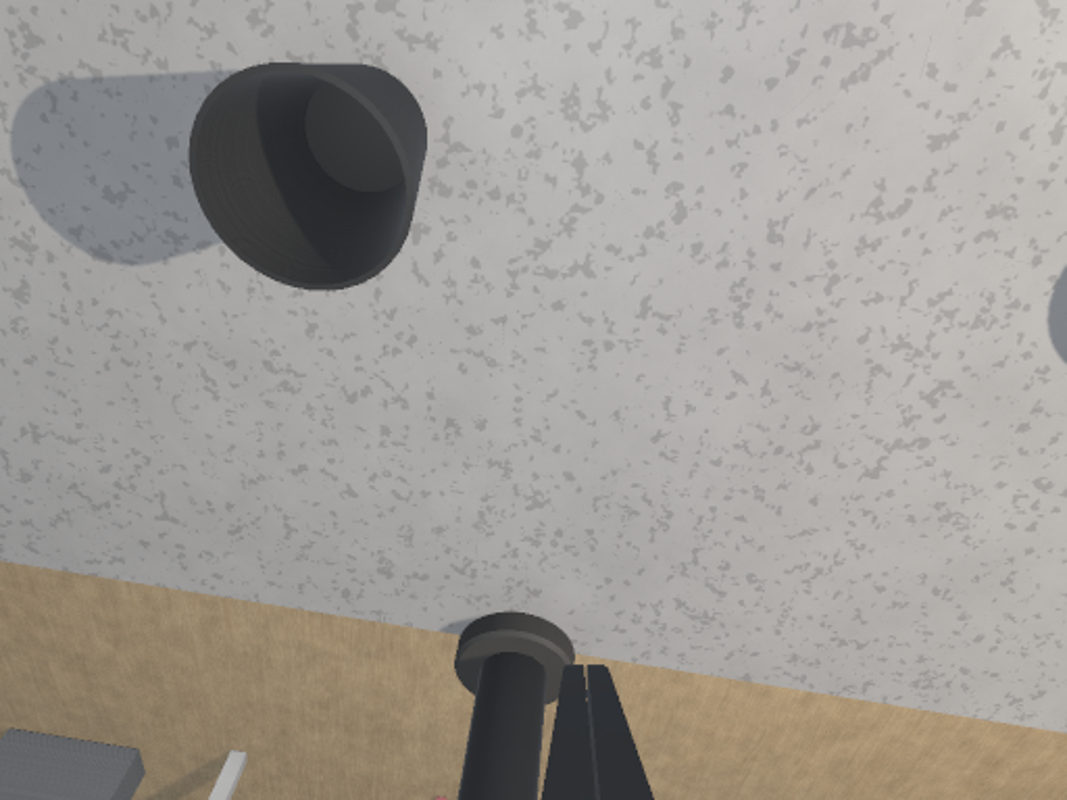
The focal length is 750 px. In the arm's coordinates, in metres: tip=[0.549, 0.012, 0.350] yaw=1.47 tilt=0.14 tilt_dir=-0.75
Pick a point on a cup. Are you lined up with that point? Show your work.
Cup: at (309, 169)
Spot straight below the gripper: (602, 187)
Gap right in the image ≈ -0.145 m
Gap up in the image ≈ 0.008 m
Image right, in the arm's axes = (cos(yaw), sin(yaw)) = (cos(1.47), sin(1.47)) = (0.101, 0.995)
Image up, in the arm's axes = (-sin(yaw), cos(yaw)) = (-0.995, 0.101)
Move = gap right × image right + gap up × image up = -0.145 × (0.101, 0.995) + 0.008 × (-0.995, 0.101) = (-0.023, -0.143) m
Goal = tip + move = (0.549, 0.012) + (-0.023, -0.143) = (0.526, -0.131) m
Length of the move = √((-0.023)² + (-0.143)²) = 0.145 m
Lined up (within 0.02 m)? 0.145 ≥ 0.02, so no
